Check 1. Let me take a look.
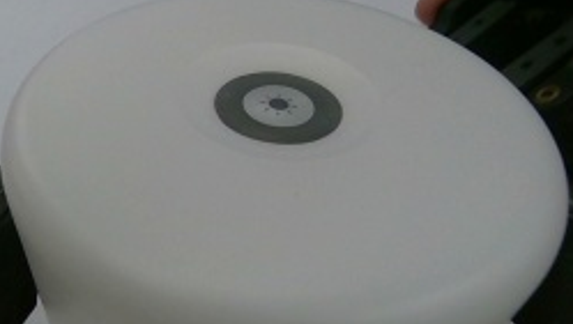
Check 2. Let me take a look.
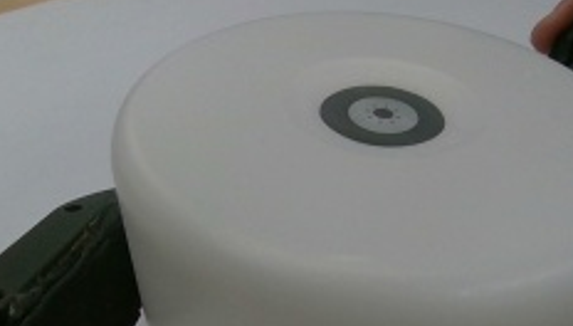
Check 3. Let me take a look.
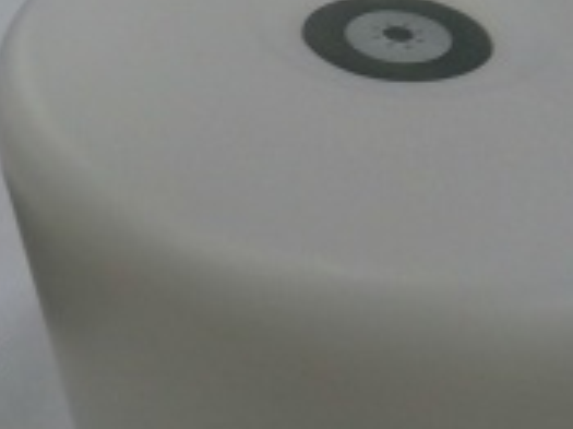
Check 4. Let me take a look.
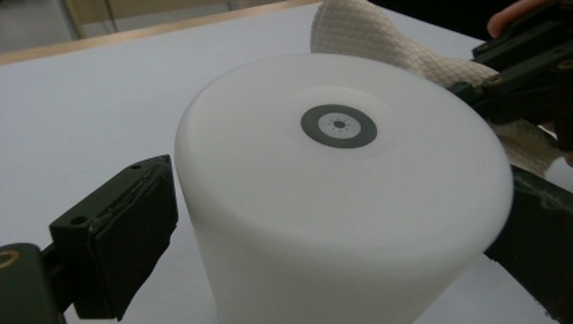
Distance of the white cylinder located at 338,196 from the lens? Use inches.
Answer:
2.1 in
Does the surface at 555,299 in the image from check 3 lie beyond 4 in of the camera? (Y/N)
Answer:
N
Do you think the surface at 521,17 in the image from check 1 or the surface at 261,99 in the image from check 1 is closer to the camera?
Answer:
the surface at 261,99 in the image from check 1
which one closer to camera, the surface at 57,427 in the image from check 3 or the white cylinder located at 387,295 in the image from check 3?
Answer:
the white cylinder located at 387,295 in the image from check 3
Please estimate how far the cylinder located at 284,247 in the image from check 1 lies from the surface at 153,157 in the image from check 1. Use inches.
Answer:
0.8 in
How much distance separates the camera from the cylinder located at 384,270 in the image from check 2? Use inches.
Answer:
2.1 in
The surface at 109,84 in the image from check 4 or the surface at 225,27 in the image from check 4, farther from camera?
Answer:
the surface at 225,27 in the image from check 4
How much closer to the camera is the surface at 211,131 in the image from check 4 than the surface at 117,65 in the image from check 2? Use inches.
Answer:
11.9 in
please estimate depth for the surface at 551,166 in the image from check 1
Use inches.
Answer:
2.8 in
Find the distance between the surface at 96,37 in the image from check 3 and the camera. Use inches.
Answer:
2.5 in
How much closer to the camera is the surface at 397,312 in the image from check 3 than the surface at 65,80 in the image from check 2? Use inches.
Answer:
12.0 in
